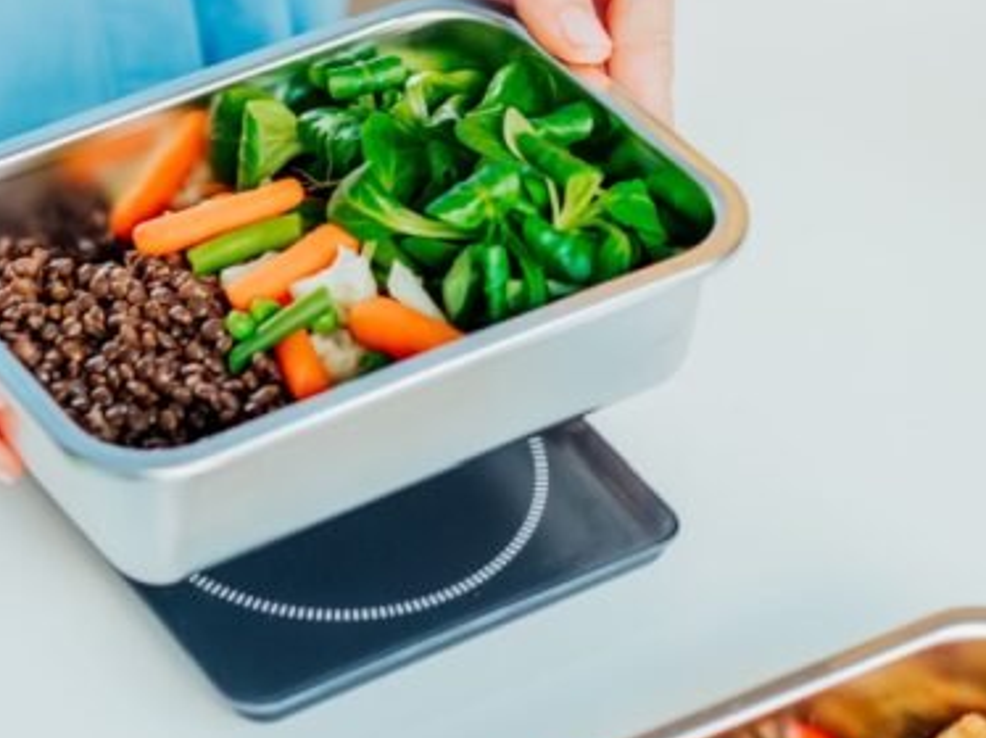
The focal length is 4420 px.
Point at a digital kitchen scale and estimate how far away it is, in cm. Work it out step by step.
Location: (415, 573)
Edge pixels: (183, 649), (647, 486)
Apparent size = √((647 - 183)² + (649 - 486)²) = 492 px
Physical size ≈ 13.1 cm
Distance = focal length × physical size / apparent size = 4420 × 13.1 / 492 = 117.7 cm
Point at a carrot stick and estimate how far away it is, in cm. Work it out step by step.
Location: (214, 214)
Edge pixels: (135, 243), (299, 183)
Apparent size = √((299 - 135)² + (243 - 183)²) = 175 px
Physical size ≈ 4.7 cm
Distance = focal length × physical size / apparent size = 4420 × 4.7 / 175 = 118.7 cm
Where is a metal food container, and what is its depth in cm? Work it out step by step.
Location: (344, 420)
Edge pixels: (3, 386), (739, 241)
Apparent size = √((739 - 3)² + (386 - 241)²) = 750 px
Physical size ≈ 19.1 cm
Distance = focal length × physical size / apparent size = 4420 × 19.1 / 750 = 112.6 cm
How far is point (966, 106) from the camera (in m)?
1.321
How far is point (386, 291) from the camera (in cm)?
116.0
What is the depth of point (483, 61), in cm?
122.6
